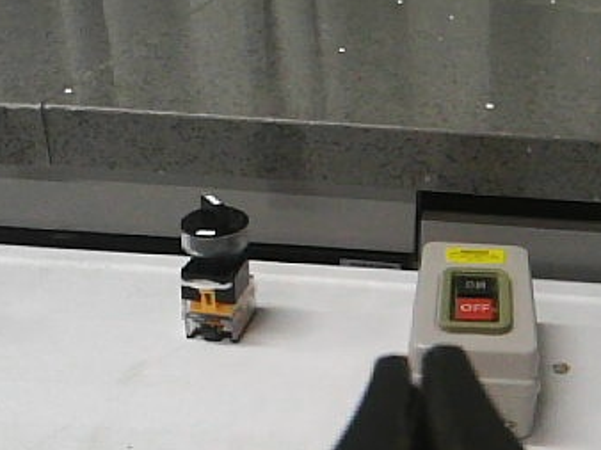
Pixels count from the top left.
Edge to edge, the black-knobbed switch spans 1.3 in.
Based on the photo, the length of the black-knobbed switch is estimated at 3.0 in.
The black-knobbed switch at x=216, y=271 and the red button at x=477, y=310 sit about 5.4 in from each other.
